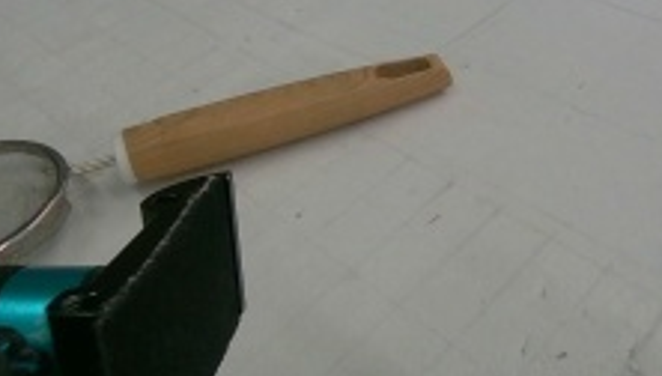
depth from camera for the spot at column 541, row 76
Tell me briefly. 9.7 inches or so.
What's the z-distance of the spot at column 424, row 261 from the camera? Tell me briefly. Close to 7.6 inches.
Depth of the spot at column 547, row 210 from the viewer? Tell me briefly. 7.8 inches.
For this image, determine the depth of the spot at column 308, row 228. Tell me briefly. Approximately 8.2 inches.
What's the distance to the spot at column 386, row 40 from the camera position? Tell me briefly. Maybe 11.1 inches.
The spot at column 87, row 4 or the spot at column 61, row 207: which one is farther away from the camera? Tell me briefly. My answer is the spot at column 87, row 4.
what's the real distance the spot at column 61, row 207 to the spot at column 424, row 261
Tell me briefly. About 4.7 inches.
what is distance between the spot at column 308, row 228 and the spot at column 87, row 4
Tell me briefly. Roughly 8.1 inches.
